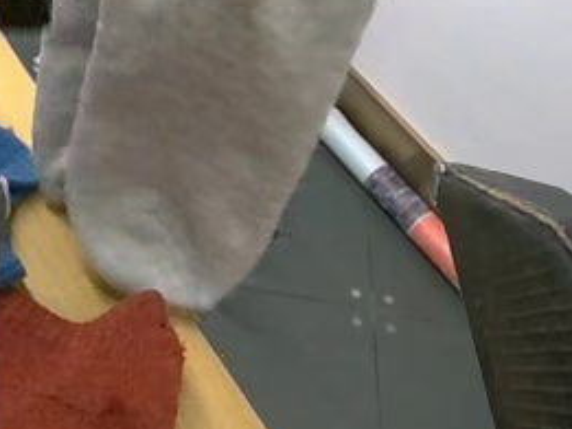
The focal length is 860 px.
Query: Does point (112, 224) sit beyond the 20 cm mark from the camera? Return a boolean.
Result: True
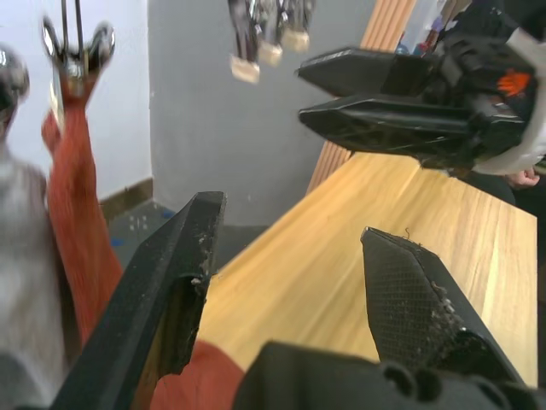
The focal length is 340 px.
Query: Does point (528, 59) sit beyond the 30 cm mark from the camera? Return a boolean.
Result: False
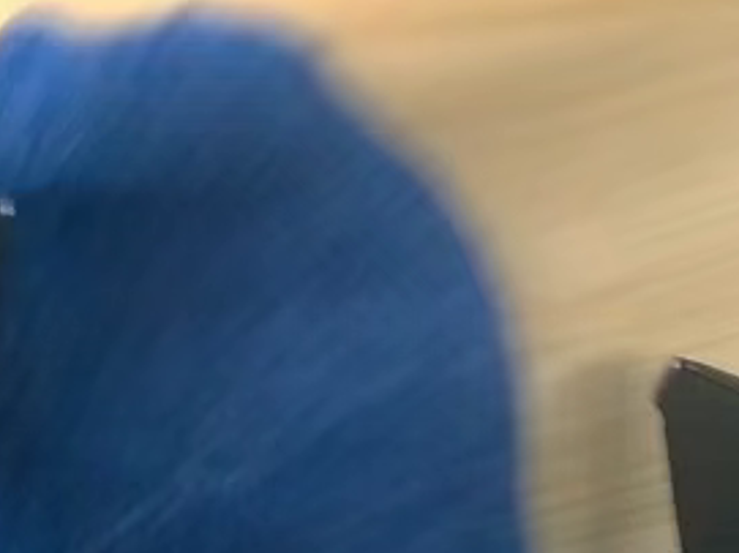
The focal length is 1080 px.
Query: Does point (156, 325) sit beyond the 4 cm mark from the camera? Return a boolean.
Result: True
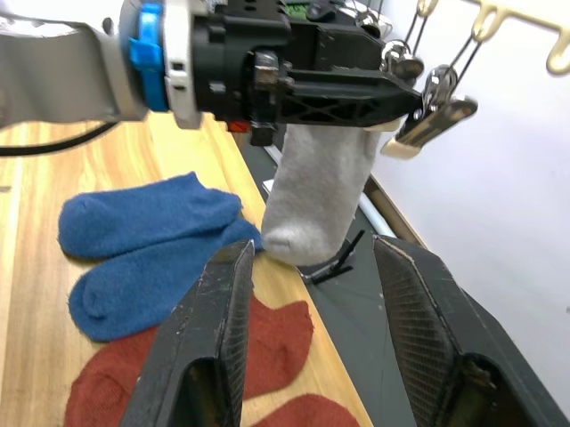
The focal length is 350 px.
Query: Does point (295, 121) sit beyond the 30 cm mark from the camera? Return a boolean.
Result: False
